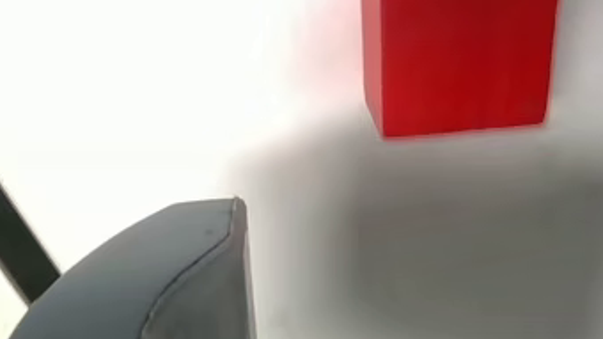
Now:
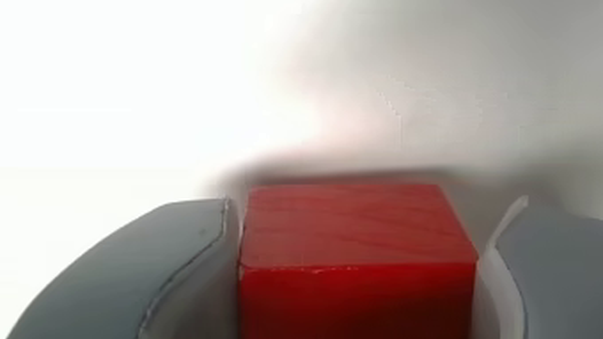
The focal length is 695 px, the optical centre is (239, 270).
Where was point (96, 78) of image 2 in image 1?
out of view
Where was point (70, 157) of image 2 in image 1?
out of view
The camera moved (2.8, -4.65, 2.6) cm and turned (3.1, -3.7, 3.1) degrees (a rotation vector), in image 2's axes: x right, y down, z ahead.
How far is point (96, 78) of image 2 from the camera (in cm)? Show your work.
In image 1: out of view, so can't triangulate
Depth ~ 15.6 cm
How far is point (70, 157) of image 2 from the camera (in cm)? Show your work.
In image 1: out of view, so can't triangulate
Depth ~ 16.5 cm
